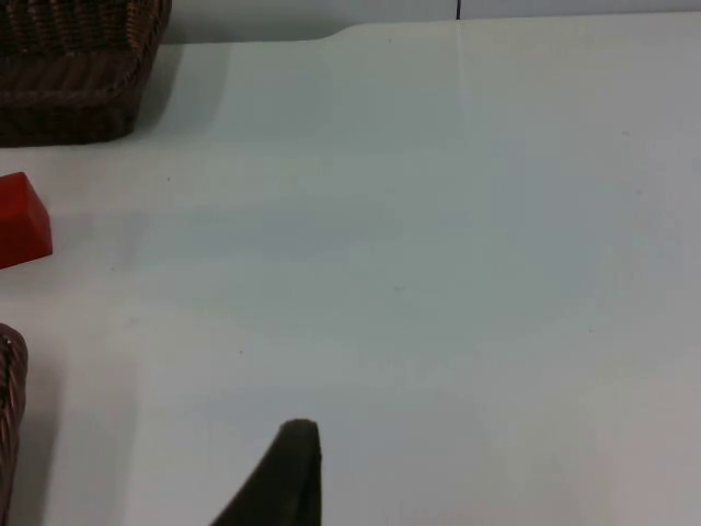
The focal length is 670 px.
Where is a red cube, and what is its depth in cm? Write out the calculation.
Location: (22, 223)
Opposite edges: (26, 176), (26, 261)
Size in pixels = 261 − 176 = 85 px
True size ≈ 6.6 cm
Depth = focal length × true size / size in pixels = 670 × 6.6 / 85 = 52.0 cm
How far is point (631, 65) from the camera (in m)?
0.659
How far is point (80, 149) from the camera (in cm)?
61.8
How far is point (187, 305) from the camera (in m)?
0.496
